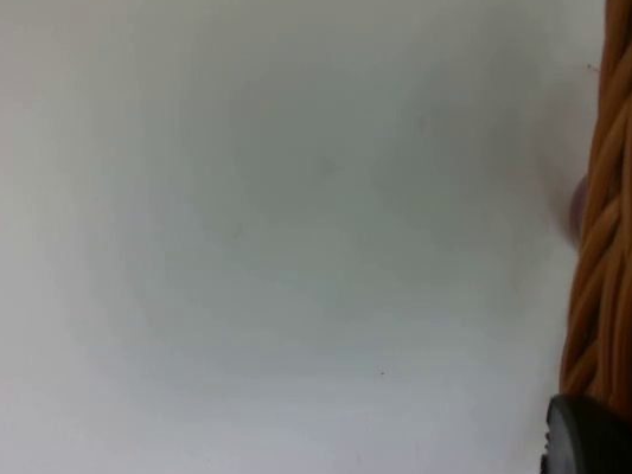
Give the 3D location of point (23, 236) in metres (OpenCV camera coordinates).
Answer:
(-0.118, 0.000, 0.299)

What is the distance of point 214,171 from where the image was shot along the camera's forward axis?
1.065 feet

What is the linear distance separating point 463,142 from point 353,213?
7.0 cm

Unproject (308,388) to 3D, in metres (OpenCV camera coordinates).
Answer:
(-0.003, 0.072, 0.343)

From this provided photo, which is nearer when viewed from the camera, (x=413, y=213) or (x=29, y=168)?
(x=29, y=168)

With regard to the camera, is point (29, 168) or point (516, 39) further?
point (516, 39)

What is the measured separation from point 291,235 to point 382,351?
75mm

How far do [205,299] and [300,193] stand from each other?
0.065 m

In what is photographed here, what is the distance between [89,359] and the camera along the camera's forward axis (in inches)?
12.17

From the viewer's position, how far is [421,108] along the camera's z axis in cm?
36.0

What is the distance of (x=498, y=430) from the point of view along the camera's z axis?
0.381 metres

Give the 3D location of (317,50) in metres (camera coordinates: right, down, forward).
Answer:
(0.001, -0.087, 0.340)

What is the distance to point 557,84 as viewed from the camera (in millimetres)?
388

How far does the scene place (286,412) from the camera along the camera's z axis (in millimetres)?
340

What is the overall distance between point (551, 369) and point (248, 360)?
170 millimetres

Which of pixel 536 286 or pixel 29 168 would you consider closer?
pixel 29 168

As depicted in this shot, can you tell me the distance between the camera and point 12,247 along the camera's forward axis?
0.298m

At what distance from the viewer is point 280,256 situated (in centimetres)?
33.6

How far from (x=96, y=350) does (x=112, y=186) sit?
0.069m

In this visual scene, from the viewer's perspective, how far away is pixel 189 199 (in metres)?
0.321

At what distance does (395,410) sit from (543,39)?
208 millimetres
